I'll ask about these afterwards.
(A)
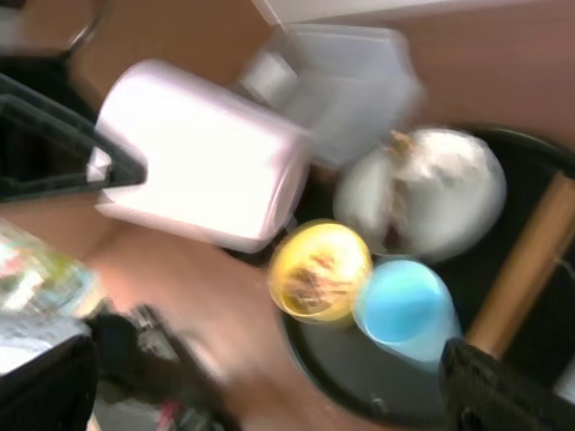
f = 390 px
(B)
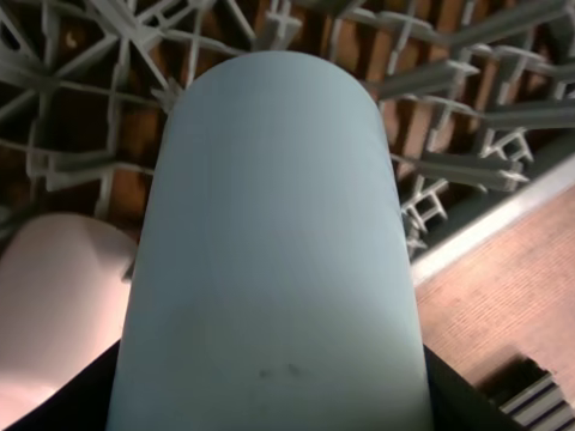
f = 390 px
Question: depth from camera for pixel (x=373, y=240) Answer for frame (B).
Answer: The camera sees pixel (x=373, y=240) at a depth of 0.079 meters.

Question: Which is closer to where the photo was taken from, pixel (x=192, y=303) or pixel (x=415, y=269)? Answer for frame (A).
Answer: Of pixel (x=192, y=303) and pixel (x=415, y=269), the camera is closer to pixel (x=415, y=269).

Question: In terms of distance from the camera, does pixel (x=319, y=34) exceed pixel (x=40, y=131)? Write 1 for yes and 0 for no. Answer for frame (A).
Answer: 1

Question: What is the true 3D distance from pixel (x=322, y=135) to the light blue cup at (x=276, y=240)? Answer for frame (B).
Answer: Straight-line distance, pixel (x=322, y=135) to the light blue cup at (x=276, y=240): 0.029 meters.

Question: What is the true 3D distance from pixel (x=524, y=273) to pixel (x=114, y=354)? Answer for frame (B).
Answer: Pixel (x=524, y=273) and pixel (x=114, y=354) are 0.308 meters apart.

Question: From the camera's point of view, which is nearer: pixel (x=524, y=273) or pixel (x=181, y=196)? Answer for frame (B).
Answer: Between pixel (x=181, y=196) and pixel (x=524, y=273), the nearer to the camera turns out to be pixel (x=181, y=196).

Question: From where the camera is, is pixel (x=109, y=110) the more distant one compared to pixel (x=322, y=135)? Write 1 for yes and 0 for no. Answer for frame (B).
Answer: 1

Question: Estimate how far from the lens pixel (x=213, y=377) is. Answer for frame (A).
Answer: Pixel (x=213, y=377) has a depth from the camera of 0.520 meters.

